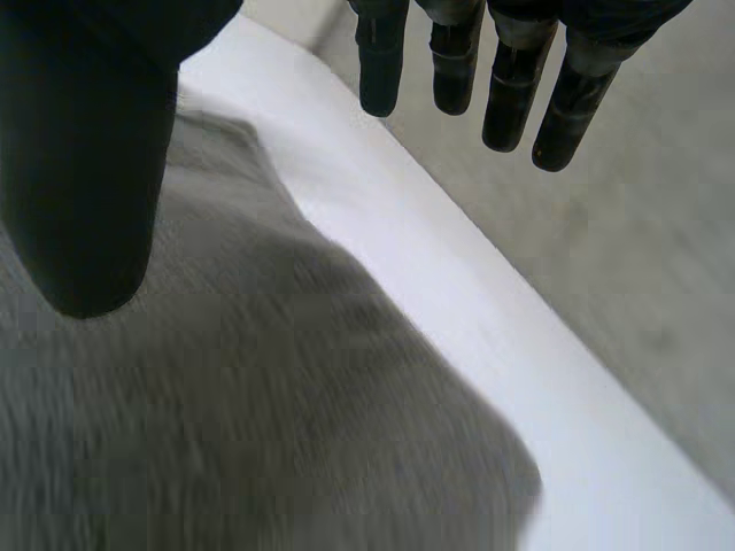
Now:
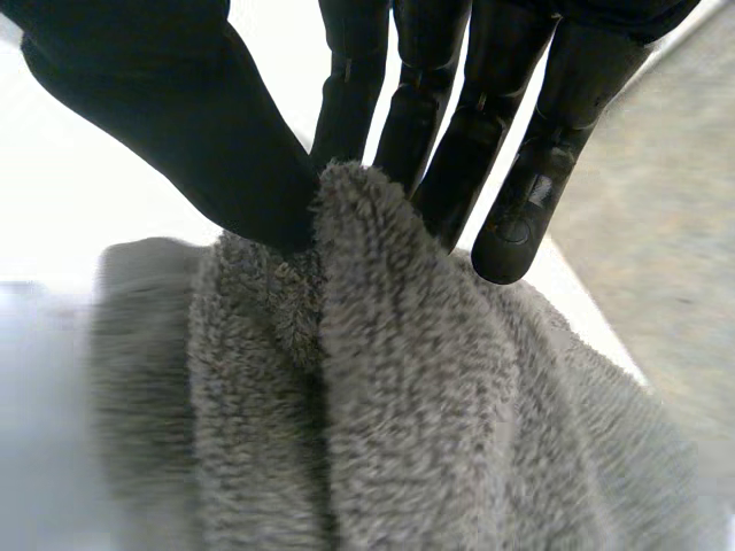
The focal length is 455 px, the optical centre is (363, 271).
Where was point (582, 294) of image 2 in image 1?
[383, 132]
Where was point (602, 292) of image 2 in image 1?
[400, 126]
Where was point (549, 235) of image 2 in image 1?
[351, 89]
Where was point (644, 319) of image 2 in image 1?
[435, 140]
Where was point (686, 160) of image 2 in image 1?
out of view
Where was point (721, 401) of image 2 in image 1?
[495, 187]
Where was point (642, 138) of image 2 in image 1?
out of view
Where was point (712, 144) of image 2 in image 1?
out of view
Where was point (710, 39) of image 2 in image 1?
out of view
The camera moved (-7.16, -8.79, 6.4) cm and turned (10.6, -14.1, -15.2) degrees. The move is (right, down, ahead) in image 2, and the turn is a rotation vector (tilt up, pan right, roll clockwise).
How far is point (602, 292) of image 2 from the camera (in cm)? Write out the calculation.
Same point in image 1: (400, 126)
Lens distortion: small
Corrected for the turn = (400, 126) rotated by (-10.6, 14.1, 15.2) degrees = (540, 238)
Disparity in x = 540 - 602 = -62 px
Pixels from centre = 540 - 363 = 177 px
Depth = (focal length × move right - pixels from centre × move ahead) / disparity = (455 × (-7.16) - 177 × 6.4) / (-62) = (-3257.8 - 1132.8) / (-62) = -4390.6 / (-62) = 70.8 cm
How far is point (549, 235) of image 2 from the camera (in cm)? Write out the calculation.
Same point in image 1: (351, 89)
Lens distortion: small
Corrected for the turn = (351, 89) rotated by (-10.6, 14.1, 15.2) degrees = (498, 194)
Disparity in x = 498 - 549 = -51 px
Pixels from centre = 498 - 363 = 135 px
Depth = (focal length × move right - pixels from centre × move ahead) / disparity = (455 × (-7.16) - 135 × 6.4) / (-51) = (-3257.8 - 864) / (-51) = -4121.8 / (-51) = 80.8 cm
